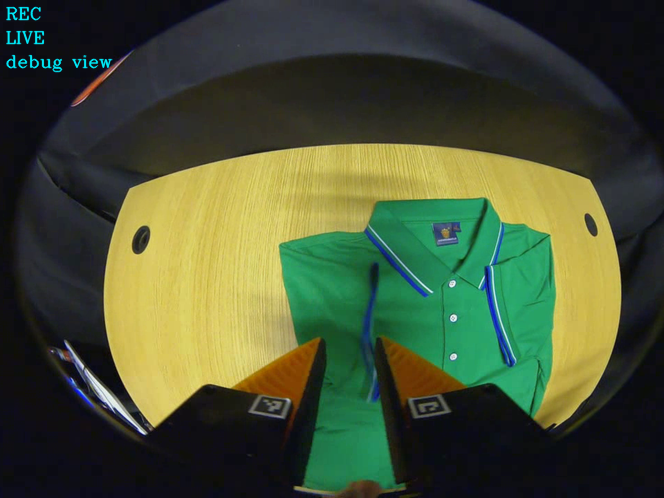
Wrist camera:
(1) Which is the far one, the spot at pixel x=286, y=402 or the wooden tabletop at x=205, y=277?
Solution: the wooden tabletop at x=205, y=277
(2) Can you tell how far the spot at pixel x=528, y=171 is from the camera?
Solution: 25.5 centimetres
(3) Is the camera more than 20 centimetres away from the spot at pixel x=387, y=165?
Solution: yes
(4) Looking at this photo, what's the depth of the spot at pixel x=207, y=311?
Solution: 26.3 centimetres
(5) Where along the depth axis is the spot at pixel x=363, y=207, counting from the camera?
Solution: 26.4 centimetres
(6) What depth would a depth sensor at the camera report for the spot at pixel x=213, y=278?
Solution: 27.3 centimetres
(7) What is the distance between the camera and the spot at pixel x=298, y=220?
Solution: 27.2 centimetres
